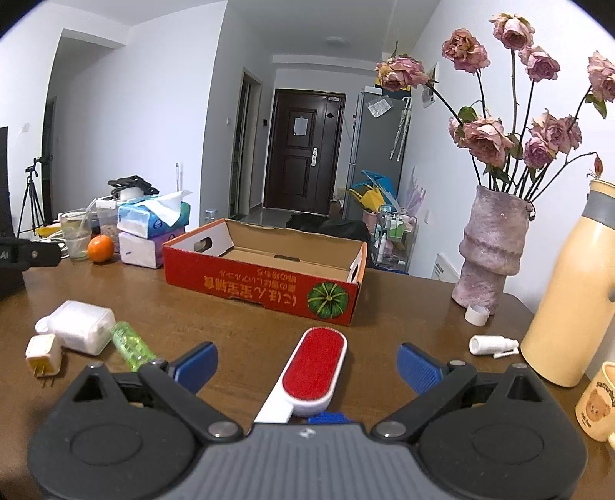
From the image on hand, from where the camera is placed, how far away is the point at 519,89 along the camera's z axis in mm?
626

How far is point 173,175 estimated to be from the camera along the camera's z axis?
2.576 m

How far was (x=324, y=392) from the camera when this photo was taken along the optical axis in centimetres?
25.4

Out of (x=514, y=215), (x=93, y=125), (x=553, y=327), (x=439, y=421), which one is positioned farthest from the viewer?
(x=93, y=125)

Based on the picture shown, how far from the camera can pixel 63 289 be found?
382mm

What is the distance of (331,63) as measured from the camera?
3526 mm

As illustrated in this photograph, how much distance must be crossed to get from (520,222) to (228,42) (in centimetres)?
323.8

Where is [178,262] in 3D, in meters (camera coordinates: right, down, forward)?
(-0.215, -0.026, 0.436)

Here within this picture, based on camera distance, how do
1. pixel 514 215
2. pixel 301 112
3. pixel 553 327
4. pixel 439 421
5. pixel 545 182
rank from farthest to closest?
1. pixel 301 112
2. pixel 545 182
3. pixel 514 215
4. pixel 553 327
5. pixel 439 421

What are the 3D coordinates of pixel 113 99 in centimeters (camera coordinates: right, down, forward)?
(-226.0, -206.3, 223.8)

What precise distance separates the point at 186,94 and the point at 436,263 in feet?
8.875

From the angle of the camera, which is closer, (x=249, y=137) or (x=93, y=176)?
(x=93, y=176)

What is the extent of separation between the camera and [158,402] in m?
0.068

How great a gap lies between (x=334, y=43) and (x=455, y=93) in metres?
2.773

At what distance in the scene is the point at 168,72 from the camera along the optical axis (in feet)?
6.967

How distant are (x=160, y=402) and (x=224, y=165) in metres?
3.433

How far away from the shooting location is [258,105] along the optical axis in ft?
11.856

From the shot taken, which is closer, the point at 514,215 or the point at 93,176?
the point at 514,215

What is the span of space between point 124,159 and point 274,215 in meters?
2.374

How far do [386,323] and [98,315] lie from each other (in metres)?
0.408

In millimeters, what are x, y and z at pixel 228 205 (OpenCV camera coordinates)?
(-1036, -935, 3494)

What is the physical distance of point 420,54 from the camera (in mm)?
2042
